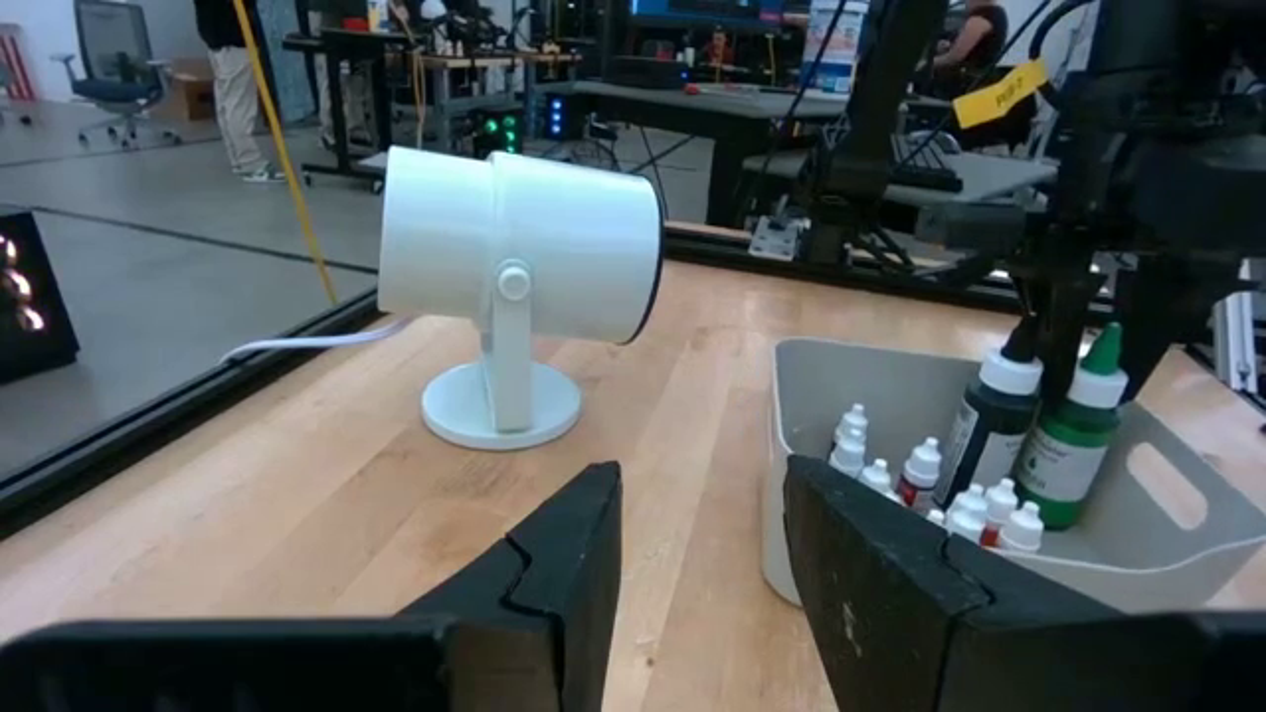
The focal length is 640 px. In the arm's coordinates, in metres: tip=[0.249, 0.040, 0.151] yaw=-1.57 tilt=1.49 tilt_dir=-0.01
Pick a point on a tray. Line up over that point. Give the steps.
Tray: pixel (831, 398)
Where the gripper would land: below the picture
Offset right in the picture ≈ 0.115 m
Offset up in the picture ≈ 0.246 m
Picture right, in the arm's axes = (cos(yaw), sin(yaw)) = (cos(-1.57), sin(-1.57)) = (0.001, -1.000)
Picture up, in the arm's axes = (-sin(yaw), cos(yaw)) = (1.000, 0.001)
Move = offset right × picture right + offset up × picture up = 0.115 × (0.001, -1.000) + 0.246 × (1.000, 0.001) = (0.246, -0.115) m
Goal = tip + move = (0.249, 0.040) + (0.246, -0.115) = (0.495, -0.075) m
Length of the move = √(0.246² + (-0.115)²) = 0.272 m
Lined up already (within 0.02 m)? 0.272 ≥ 0.02, so no
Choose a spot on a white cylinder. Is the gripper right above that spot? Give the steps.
White cylinder: pixel (519, 238)
Where the gripper would land: below the picture
Offset right in the picture ≈ -0.070 m
Offset up in the picture ≈ 0.241 m
Picture right, in the arm's axes = (cos(yaw), sin(yaw)) = (cos(-1.57), sin(-1.57)) = (0.001, -1.000)
Picture up, in the arm's axes = (-sin(yaw), cos(yaw)) = (1.000, 0.001)
Move = offset right × picture right + offset up × picture up = -0.070 × (0.001, -1.000) + 0.241 × (1.000, 0.001) = (0.241, 0.070) m
Goal = tip + move = (0.249, 0.040) + (0.241, 0.070) = (0.490, 0.110) m
Length of the move = √(0.241² + 0.070²) = 0.251 m
Lined up (within 0.02 m)? 0.251 ≥ 0.02, so no
